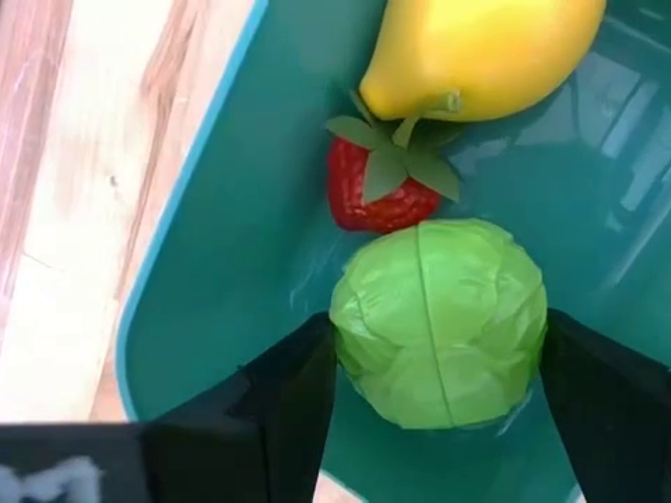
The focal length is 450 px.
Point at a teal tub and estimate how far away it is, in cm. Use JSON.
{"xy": [653, 180], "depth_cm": 12.0}
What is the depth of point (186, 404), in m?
0.064
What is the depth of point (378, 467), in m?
0.125
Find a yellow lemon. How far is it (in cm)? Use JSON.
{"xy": [485, 50], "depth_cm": 8.7}
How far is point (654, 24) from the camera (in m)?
0.115
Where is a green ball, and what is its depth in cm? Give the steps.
Pixel: (439, 295)
Endpoints: (337, 344), (546, 304)
Span in the image = √((546 − 337)² + (344 − 304)²) = 213 px
Real span ≈ 4.3 cm
Depth = focal length × real span ÷ span in the image = 450 × 4.3 ÷ 213 = 9.1 cm
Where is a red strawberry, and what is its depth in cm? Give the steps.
Pixel: (393, 176)
Endpoints: (329, 164), (448, 164)
Span in the image = 448 − 329 = 119 px
Real span ≈ 3.1 cm
Depth = focal length × real span ÷ span in the image = 450 × 3.1 ÷ 119 = 11.7 cm
